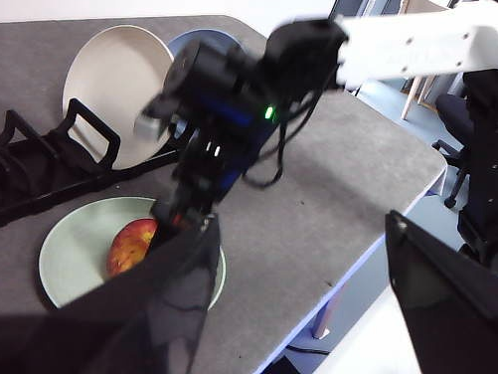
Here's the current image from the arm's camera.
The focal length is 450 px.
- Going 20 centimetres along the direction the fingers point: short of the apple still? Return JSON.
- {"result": true}
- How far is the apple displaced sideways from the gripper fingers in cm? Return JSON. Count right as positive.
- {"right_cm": -19.1}
